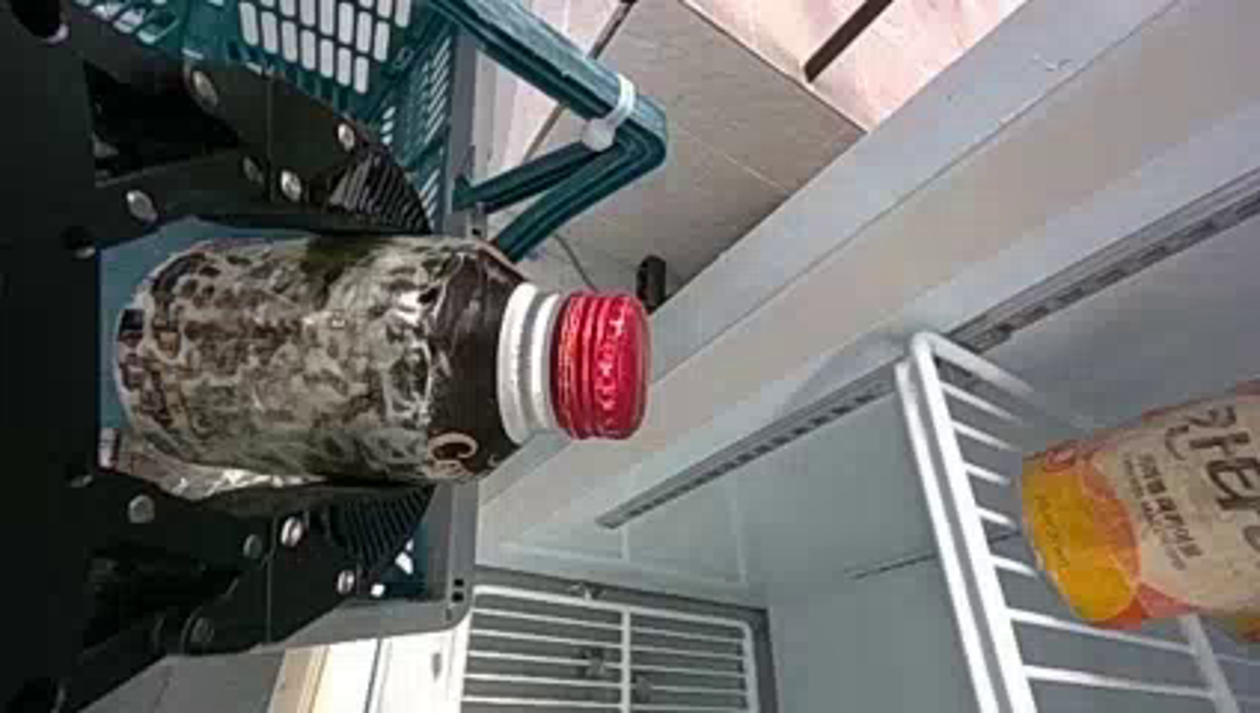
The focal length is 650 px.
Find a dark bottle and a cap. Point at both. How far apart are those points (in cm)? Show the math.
Dark bottle: pixel (364, 357), depth ≈ 15.0 cm
Cap: pixel (601, 349), depth ≈ 15.6 cm
Difference in the image plane ≈ 5.5 cm
Depth difference = 15.6 − 15.0 = 0.6 cm
Straight-line distance = √(difference in the image plane² + depth difference²) = √(5.5² + 0.6²) = 5.5 cm
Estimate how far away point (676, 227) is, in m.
1.229
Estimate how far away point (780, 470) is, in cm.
39.6
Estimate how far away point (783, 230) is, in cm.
25.7
